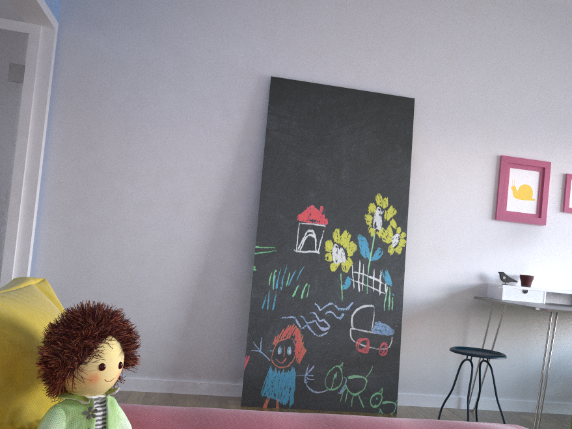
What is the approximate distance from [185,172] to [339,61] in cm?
123

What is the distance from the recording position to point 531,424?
11.5 ft

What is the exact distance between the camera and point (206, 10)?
3.66 m

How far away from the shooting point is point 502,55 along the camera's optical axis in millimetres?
3953

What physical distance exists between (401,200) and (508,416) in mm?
1571

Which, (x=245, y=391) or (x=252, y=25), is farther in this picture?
(x=252, y=25)

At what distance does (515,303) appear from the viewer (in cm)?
336

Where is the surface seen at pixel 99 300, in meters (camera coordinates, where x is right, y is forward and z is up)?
(-1.12, 3.46, -0.51)

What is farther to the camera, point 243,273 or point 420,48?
point 420,48

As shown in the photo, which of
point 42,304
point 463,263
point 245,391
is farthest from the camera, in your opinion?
point 463,263

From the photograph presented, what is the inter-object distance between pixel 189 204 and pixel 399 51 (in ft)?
5.58

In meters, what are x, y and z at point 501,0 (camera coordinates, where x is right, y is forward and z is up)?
(1.48, 3.98, 1.47)

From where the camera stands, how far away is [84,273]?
136 inches

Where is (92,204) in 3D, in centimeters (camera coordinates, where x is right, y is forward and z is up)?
(-116, 349, 6)

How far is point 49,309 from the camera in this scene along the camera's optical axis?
1.24 meters

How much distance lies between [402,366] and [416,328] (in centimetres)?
27

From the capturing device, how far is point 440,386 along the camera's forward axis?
3.75 meters

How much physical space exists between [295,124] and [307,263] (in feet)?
2.88

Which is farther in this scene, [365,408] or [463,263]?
[463,263]

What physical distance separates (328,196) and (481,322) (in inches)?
53.5

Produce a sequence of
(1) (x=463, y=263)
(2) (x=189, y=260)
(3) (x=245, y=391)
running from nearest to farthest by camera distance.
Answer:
(3) (x=245, y=391) < (2) (x=189, y=260) < (1) (x=463, y=263)

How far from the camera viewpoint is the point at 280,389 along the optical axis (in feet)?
11.1

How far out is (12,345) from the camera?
1.01 meters
